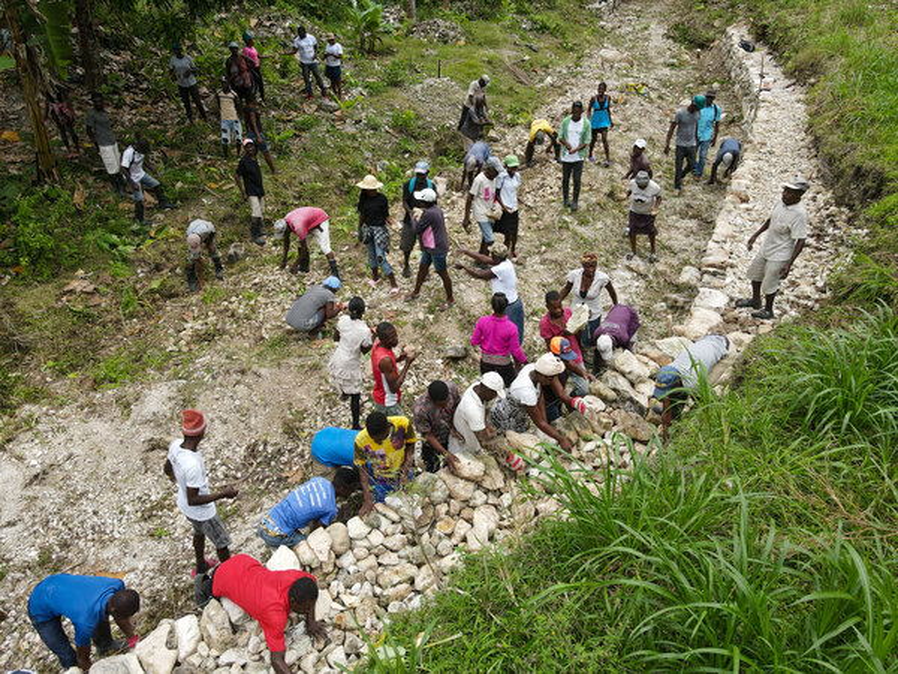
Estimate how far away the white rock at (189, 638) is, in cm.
367.8
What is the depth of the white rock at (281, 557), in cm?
400.8
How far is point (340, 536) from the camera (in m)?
4.215
